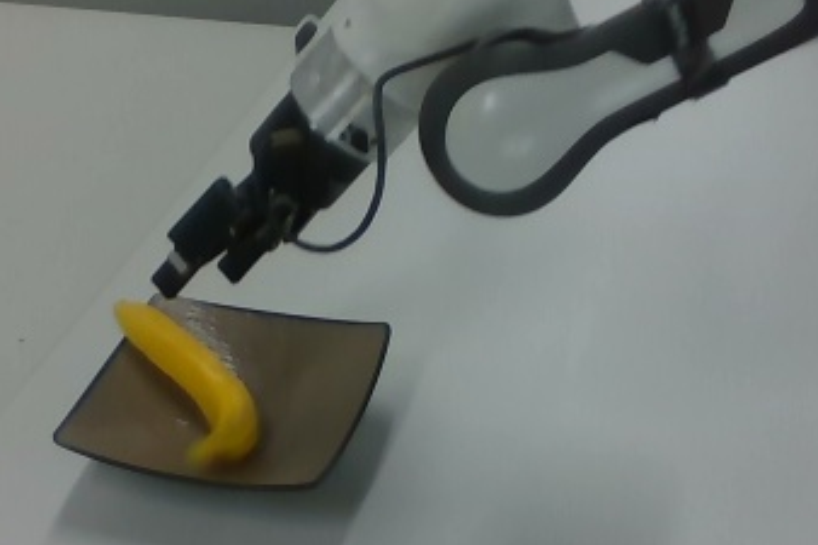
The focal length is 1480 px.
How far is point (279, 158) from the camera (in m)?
0.99
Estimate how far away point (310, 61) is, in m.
0.97
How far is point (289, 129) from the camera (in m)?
0.99
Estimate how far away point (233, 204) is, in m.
0.98
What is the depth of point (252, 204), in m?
1.01
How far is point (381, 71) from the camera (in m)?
0.94
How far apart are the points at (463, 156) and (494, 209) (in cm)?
4.3
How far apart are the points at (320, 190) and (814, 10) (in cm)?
33.7
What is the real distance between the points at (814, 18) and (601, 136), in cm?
12.9
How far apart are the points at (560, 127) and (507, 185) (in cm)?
4.5
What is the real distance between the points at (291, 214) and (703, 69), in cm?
32.7
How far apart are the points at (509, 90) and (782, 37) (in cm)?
15.1
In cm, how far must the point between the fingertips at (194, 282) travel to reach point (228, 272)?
4.4
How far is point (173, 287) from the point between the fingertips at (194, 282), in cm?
5.4
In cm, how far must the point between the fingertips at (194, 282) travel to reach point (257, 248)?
5.7
